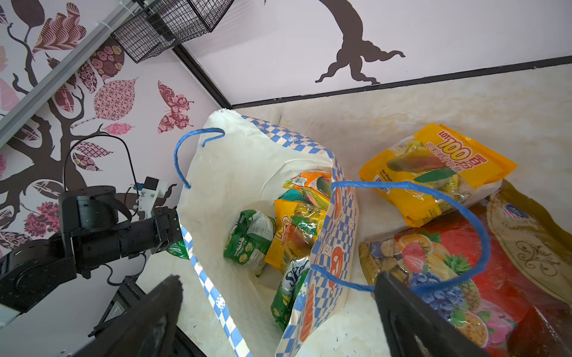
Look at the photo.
The sideways direction that takes the gripper toward the yellow packet seen at (433, 172) is right.
The way the yellow packet seen at (433, 172) must go, vertically in the frame, to land at the gold-red fruit packet seen at (464, 262) is down.
To avoid the gold-red fruit packet seen at (464, 262), the gripper should sidestep left.
